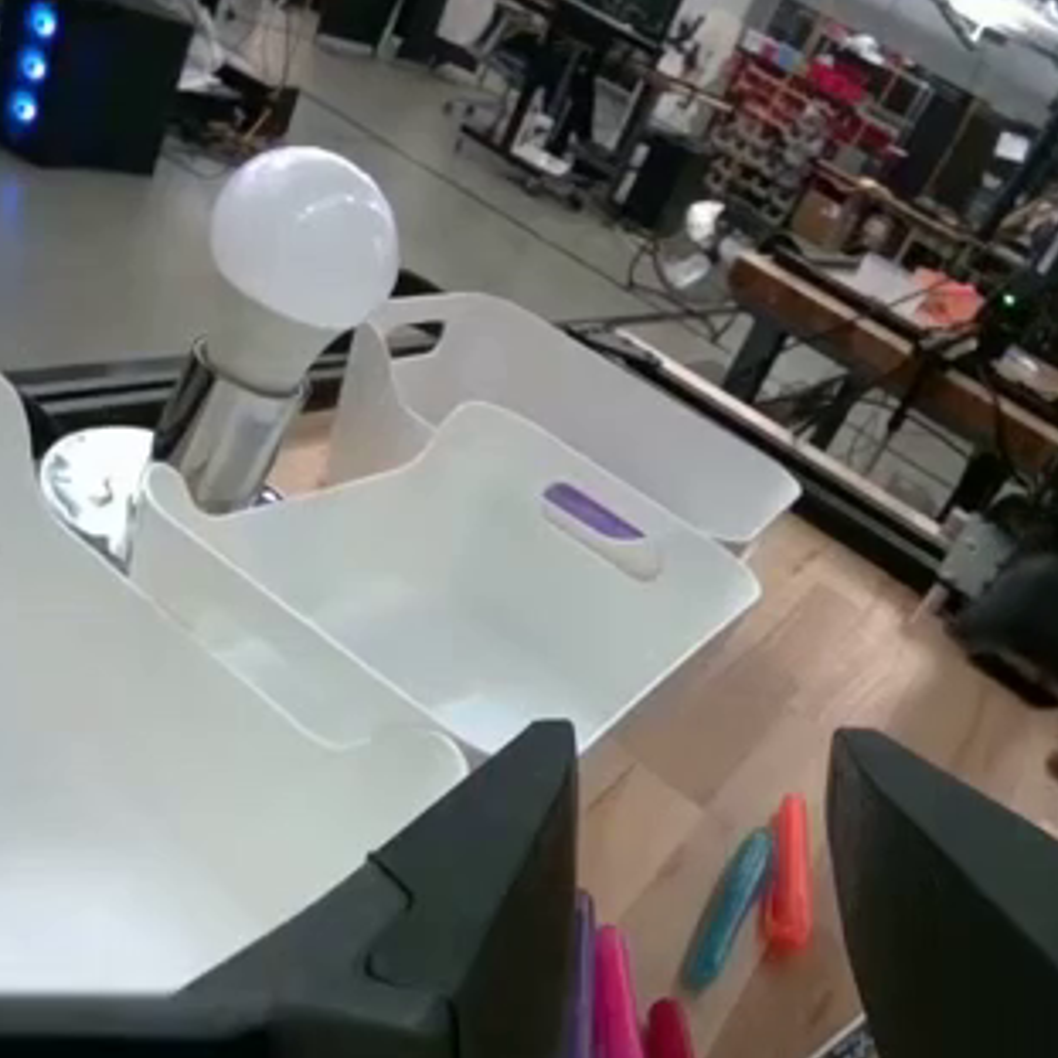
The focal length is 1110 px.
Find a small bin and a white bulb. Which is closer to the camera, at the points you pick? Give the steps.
Small bin: at (505, 362), depth ≈ 57.4 cm
White bulb: at (301, 226), depth ≈ 32.8 cm
Comparison: 32.8 < 57.4
Closer to the camera: white bulb
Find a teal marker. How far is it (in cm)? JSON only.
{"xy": [739, 886], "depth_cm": 38.1}
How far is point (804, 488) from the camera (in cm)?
77.8
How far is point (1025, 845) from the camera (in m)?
0.08
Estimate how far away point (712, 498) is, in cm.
55.7
